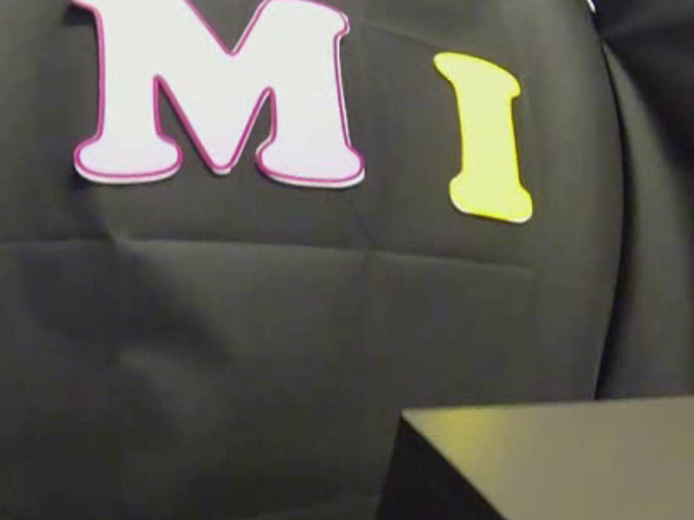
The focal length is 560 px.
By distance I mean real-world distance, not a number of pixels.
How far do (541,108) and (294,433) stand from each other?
0.721 metres

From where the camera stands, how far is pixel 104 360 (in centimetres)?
54.0

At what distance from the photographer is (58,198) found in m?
0.521

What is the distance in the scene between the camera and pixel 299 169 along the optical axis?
2.165 ft

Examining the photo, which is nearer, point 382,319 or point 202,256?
point 202,256

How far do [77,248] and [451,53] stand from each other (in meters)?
0.629

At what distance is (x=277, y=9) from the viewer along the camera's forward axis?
65.4 cm

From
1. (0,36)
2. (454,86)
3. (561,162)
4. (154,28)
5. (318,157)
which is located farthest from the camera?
(561,162)

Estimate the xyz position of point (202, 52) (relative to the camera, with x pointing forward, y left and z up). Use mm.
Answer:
(601, 137, 285)

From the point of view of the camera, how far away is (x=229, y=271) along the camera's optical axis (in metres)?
0.613

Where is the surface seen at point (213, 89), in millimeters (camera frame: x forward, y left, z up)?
(607, 129, 228)

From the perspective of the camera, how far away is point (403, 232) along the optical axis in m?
0.733

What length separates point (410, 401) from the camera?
0.739 meters

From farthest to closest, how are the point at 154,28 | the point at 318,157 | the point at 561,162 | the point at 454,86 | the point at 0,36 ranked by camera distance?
the point at 561,162 → the point at 454,86 → the point at 318,157 → the point at 154,28 → the point at 0,36

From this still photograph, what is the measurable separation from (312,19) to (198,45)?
16.9 centimetres

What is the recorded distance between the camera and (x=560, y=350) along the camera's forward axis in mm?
873

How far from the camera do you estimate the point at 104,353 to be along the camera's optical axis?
54.0 cm

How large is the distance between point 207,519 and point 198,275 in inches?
13.47

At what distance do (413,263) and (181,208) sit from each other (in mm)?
310

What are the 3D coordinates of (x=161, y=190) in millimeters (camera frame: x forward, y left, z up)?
(575, 190, 91)

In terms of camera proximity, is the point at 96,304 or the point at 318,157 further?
the point at 318,157

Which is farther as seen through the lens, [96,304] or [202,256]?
[202,256]

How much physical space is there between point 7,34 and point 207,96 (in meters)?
0.235
